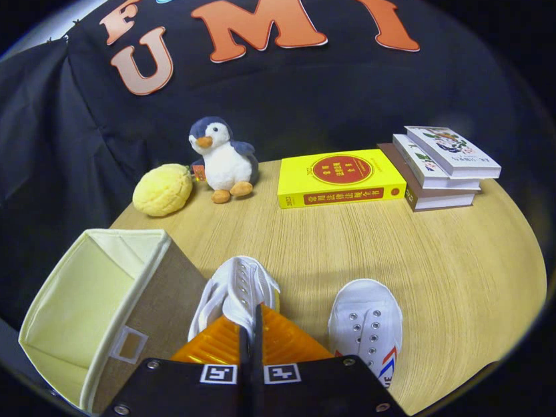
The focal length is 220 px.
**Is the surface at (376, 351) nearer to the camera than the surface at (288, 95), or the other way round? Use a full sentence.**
Of the surface at (288, 95) and the surface at (376, 351), the shallower in depth is the surface at (376, 351).

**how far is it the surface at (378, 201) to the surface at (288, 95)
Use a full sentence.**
The direct distance between the surface at (378, 201) and the surface at (288, 95) works out to 45.2 centimetres.

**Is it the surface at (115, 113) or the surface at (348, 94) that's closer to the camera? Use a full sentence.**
In this photo, of the surface at (115, 113) and the surface at (348, 94), the one closer to the camera is the surface at (348, 94).

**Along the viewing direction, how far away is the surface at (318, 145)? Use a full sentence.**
The camera's distance to the surface at (318, 145) comes out to 69.5 centimetres.

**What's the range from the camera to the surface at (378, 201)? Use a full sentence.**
As far as I can tell, the surface at (378, 201) is 41.2 centimetres from the camera.

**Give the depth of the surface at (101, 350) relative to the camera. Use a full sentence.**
Looking through the camera, the surface at (101, 350) is about 7.8 centimetres away.

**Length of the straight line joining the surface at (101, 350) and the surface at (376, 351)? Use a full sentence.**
The surface at (101, 350) and the surface at (376, 351) are 23.3 centimetres apart.

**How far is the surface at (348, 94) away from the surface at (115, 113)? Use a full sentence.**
The segment joining the surface at (348, 94) and the surface at (115, 113) has a length of 93.0 centimetres.

